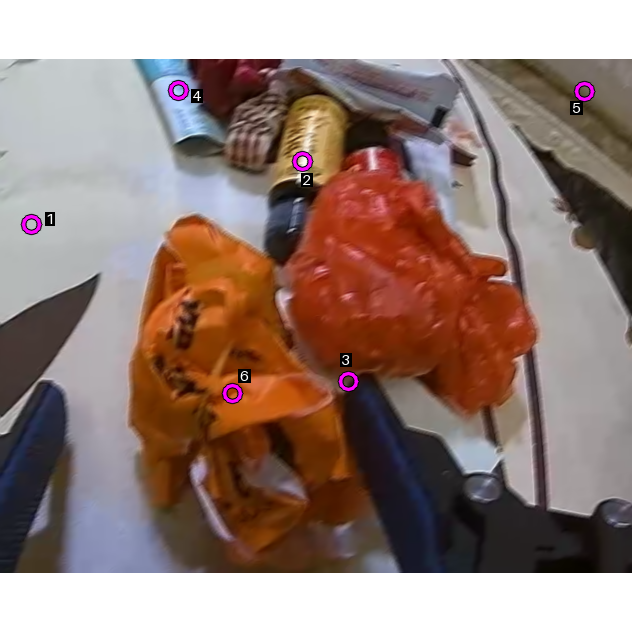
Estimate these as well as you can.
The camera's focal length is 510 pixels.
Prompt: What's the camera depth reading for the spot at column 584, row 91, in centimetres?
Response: 125.1cm

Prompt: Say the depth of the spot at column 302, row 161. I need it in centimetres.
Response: 16.6cm

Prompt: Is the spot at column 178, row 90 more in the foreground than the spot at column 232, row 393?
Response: no

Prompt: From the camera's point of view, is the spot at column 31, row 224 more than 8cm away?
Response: yes

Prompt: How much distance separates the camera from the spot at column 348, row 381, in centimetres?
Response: 12.5cm

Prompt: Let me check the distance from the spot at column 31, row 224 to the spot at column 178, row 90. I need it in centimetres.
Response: 8.4cm

